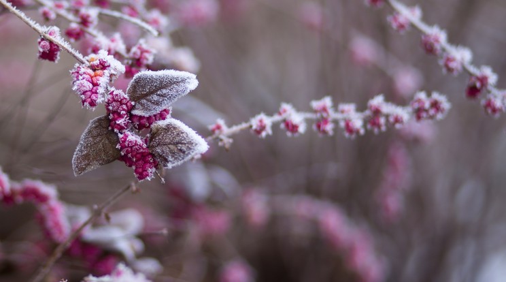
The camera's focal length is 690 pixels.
Looking at the dried brown leaf near 95,146, how wide is it? Somewhere near 1.5 cm.
